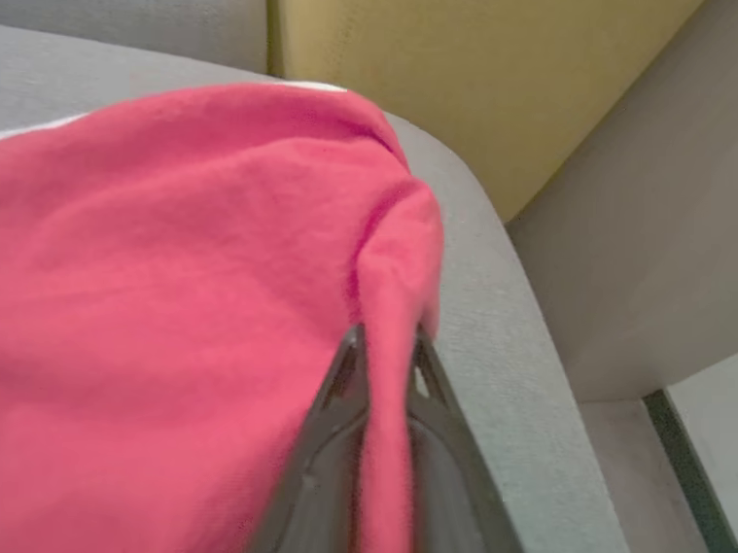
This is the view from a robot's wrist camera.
**Question:** Along the viewing direction, how far away is the spot at <635, 252> (inches)? Number only.
**Answer:** 18.0

**Question:** Could you figure out which of the spot at <537, 342> and the spot at <610, 535> is farther away?
**Answer:** spot at <537, 342>

**Question:** What is the distance between the camera and the spot at <280, 12> (inches)? Number only.
**Answer:** 17.2

**Question:** Depth order question: does the spot at <552, 513> come after the spot at <579, 328> going away from the camera?
**Answer:** no

**Question:** 23 inches — is the spot at <584, 121> closer than that to the camera?
**Answer:** yes

**Question:** What is the direct line distance between the spot at <537, 342> and the spot at <579, 328> (inches)? Number only.
**Answer:** 11.3

